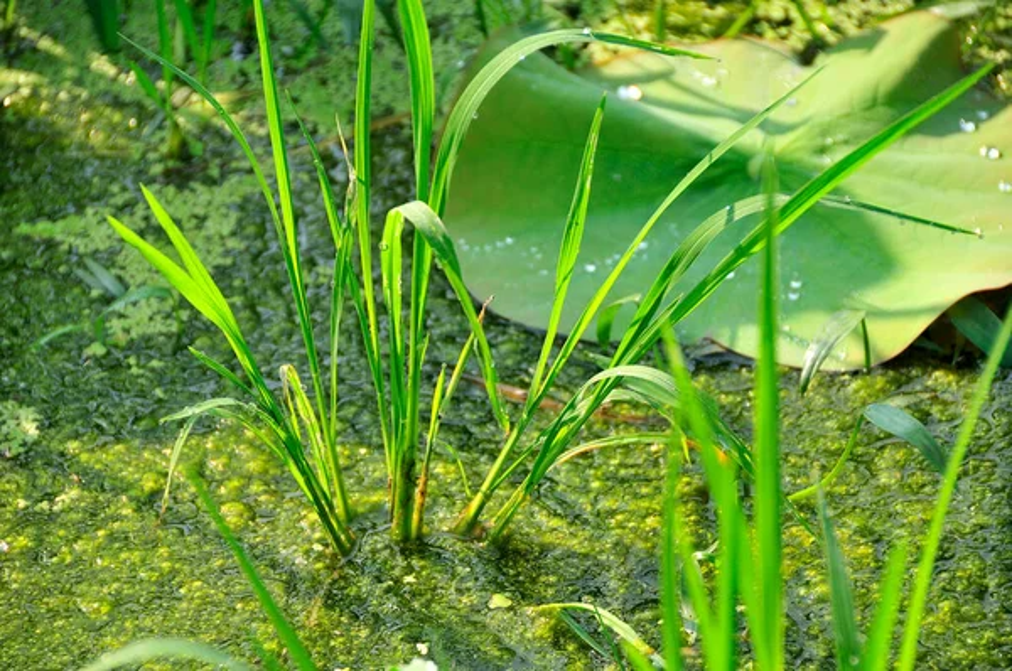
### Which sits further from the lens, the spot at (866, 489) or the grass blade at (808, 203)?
the spot at (866, 489)

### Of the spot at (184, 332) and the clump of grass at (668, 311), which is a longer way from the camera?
the spot at (184, 332)

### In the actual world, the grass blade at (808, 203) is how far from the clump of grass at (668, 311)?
~0.11 m

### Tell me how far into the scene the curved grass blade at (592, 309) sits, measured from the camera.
~1.13 m

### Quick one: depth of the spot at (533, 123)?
~1.53 m

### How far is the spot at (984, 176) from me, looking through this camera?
~1.44 m

